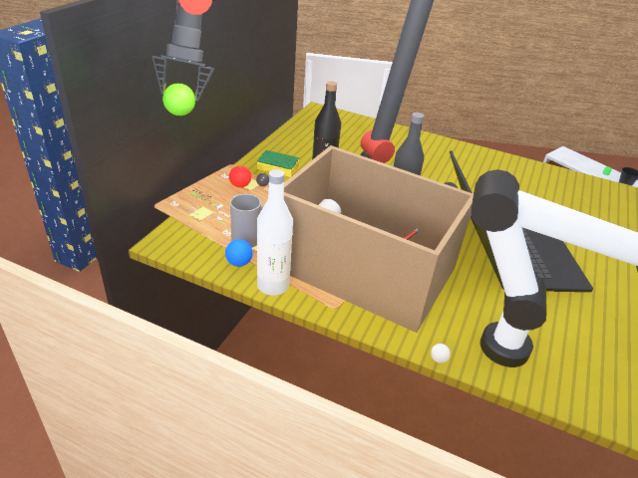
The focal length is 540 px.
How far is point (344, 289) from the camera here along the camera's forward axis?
3.983 ft

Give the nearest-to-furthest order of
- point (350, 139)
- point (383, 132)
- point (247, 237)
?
point (247, 237), point (383, 132), point (350, 139)

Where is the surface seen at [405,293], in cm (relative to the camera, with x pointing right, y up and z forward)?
(18.1, -11.4, 112.7)

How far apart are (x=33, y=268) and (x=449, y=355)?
214.0 cm

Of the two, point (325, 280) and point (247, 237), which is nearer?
point (325, 280)

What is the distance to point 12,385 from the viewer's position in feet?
6.59

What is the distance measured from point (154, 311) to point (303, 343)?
0.78 m

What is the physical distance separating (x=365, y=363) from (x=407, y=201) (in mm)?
1090

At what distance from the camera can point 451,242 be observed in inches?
44.30

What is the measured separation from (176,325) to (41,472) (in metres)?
0.64

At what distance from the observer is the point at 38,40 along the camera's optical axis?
75.83 inches

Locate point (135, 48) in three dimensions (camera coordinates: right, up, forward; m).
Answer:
(-0.423, 0.439, 1.237)

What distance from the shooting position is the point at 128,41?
1210mm

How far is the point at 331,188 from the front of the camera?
55.43 inches

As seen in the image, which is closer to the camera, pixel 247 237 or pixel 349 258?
pixel 349 258

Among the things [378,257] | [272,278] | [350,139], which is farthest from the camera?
[350,139]

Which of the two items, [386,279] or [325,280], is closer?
[386,279]

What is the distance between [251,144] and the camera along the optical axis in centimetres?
192.3

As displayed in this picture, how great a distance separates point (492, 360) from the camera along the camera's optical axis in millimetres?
1120

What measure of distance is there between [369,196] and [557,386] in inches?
23.81

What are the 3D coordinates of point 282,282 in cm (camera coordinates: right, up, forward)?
(-8.2, -9.8, 121.4)

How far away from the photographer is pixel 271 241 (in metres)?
1.13

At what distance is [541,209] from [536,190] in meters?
0.80
